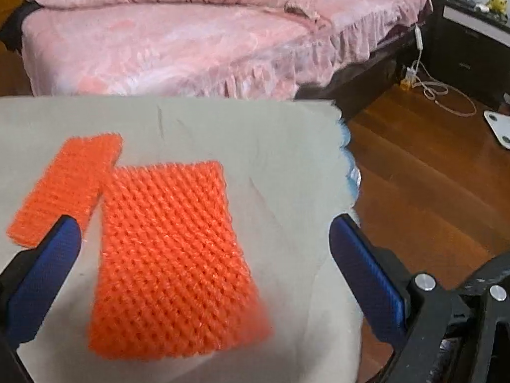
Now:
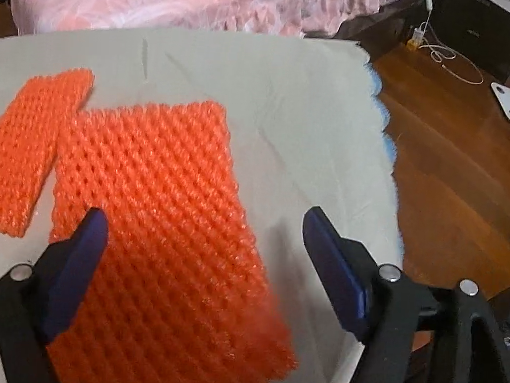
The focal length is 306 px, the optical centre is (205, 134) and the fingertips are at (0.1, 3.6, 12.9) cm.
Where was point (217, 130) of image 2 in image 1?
[217, 181]
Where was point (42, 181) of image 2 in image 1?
[89, 216]
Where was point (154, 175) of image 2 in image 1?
[174, 212]
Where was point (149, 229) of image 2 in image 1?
[171, 247]
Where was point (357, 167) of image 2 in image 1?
[325, 209]
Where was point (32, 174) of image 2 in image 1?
[82, 211]
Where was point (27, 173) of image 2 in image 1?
[78, 211]
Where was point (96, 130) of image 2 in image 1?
[131, 181]
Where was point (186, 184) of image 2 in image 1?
[196, 218]
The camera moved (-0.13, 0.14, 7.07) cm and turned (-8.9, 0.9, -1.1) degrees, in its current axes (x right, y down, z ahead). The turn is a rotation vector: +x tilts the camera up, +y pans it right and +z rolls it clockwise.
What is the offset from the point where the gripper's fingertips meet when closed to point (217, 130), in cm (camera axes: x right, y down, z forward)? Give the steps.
Same point in image 1: (217, 181)
Lens distortion: small
Without the rotation = (217, 181) rotated by (8.9, -0.9, 1.1) degrees = (212, 133)
Disparity in x = 212 - 217 = -5 px, too small to triangulate
Depth by eye ≈ 15.6 cm
Right of the camera = (x - centre x) · depth / focal length = (217 - 205) · 15.6 / 306 = 0.6 cm
Down from the camera = (y - centre y) · depth / focal length = (130 - 134) · 15.6 / 306 = -0.2 cm
From the fingertips = (right, down, depth) - fingertips = (0.6, -0.2, 15.6) - (0.1, 3.6, 12.9) = (0.5, -3.8, 2.7) cm
Would the fingertips close on that exact spot? no
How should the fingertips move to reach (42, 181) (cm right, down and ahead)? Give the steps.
Same point in image 1: (89, 216)
Lens distortion: too large to triangulate
Depth by eye ≈ 16.0 cm
Right of the camera ≈ -9.7 cm
Down from the camera ≈ 2.8 cm
From the fingertips = (right, down, depth) - fingertips = (-9.7, 2.8, 16.0) - (0.1, 3.6, 12.9) = (-9.8, -0.8, 3.1) cm
Would the fingertips close on that exact spot? no
